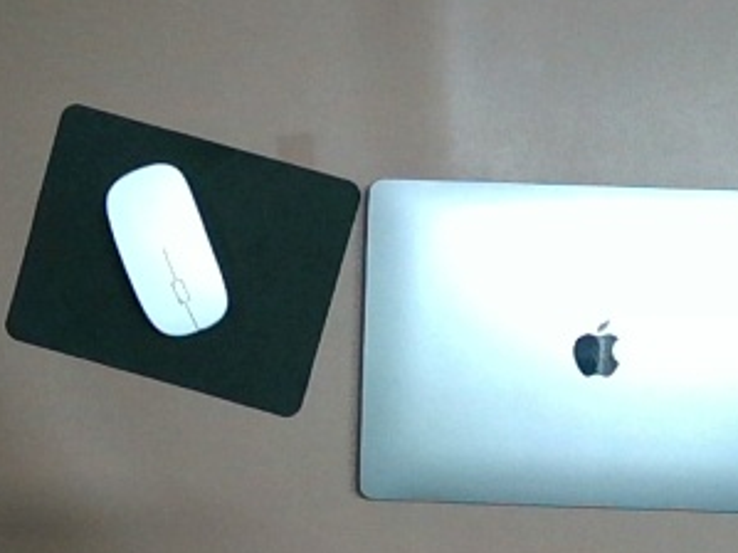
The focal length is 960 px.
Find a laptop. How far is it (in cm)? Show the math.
Position in the image: (578, 344)
Edges: (590, 504), (601, 188)
Size in the image = √((601 − 590)² + (504 − 188)²) = 316 px
Real size ≈ 20.8 cm
Depth = focal length × real size / size in the image = 960 × 20.8 / 316 = 63.2 cm
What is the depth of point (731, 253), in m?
0.625
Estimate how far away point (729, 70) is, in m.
0.621
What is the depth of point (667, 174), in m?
0.626
